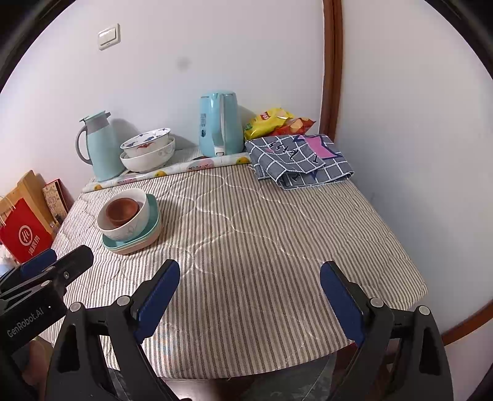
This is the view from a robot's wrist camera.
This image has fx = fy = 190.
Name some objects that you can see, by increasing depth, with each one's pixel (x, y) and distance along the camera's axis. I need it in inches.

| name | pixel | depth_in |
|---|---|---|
| white bowl | [130, 231] | 11.5 |
| small brown bowl | [120, 212] | 12.9 |
| white bowl | [149, 142] | 18.4 |
| blue electric kettle | [104, 150] | 18.6 |
| blue electric kettle | [221, 133] | 18.7 |
| folded checkered cloth | [293, 162] | 19.3 |
| white bowl | [149, 162] | 19.3 |
| red snack bag | [299, 126] | 20.9 |
| yellow snack bag | [264, 124] | 23.0 |

